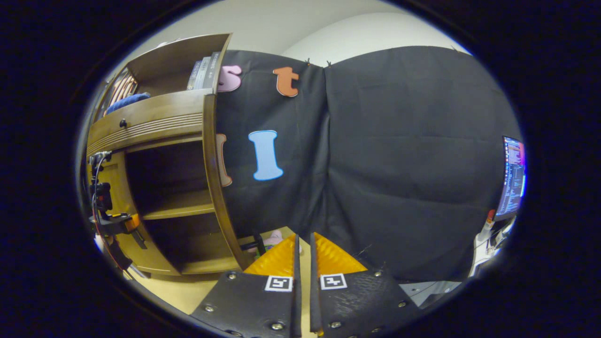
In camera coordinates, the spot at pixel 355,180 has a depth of 87.4 cm.
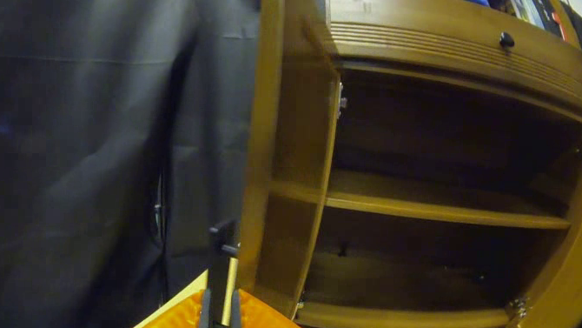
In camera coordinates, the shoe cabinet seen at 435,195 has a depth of 48.5 cm.
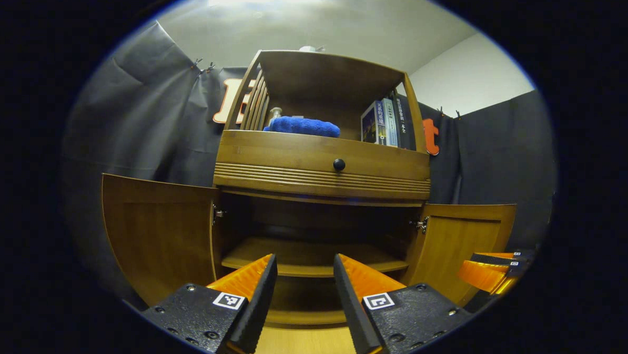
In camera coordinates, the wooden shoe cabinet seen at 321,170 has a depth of 35.3 cm.
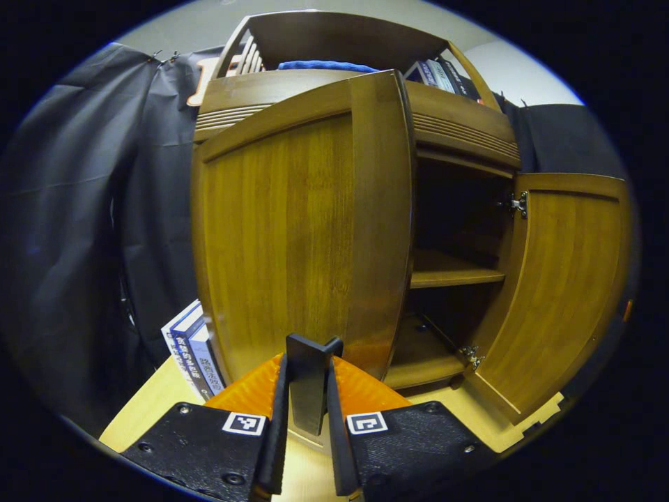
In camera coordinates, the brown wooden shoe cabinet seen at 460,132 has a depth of 26.1 cm.
